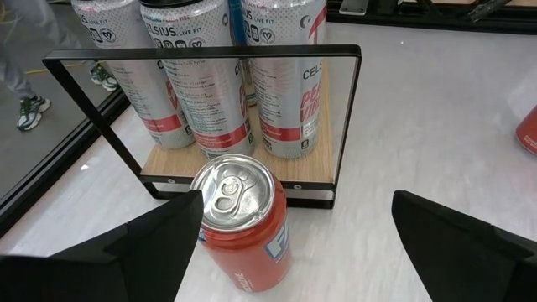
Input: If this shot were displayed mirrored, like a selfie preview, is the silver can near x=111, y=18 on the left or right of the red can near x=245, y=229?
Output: right
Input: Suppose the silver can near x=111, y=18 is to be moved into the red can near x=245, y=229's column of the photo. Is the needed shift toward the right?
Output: yes
